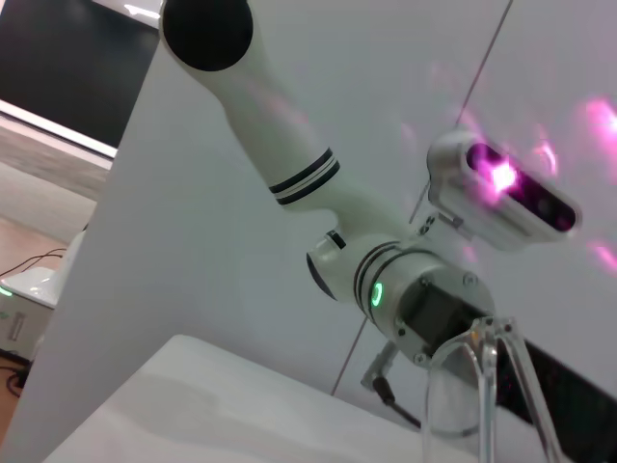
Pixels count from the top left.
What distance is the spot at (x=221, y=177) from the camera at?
Relative to the camera, the spot at (x=221, y=177) sits at a depth of 70.8 cm.

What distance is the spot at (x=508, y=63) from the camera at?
Relative to the camera, the spot at (x=508, y=63) sits at a depth of 69.6 cm.

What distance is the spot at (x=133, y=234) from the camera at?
Relative to the camera, the spot at (x=133, y=234) sits at a depth of 71.6 cm.

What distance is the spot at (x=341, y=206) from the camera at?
Relative to the camera, the spot at (x=341, y=206) sits at a depth of 44.3 cm.

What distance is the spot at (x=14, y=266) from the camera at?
Relative to the camera, the spot at (x=14, y=266) sits at a depth of 247.5 cm.

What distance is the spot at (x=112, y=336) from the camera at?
Relative to the camera, the spot at (x=112, y=336) sits at a depth of 72.5 cm.

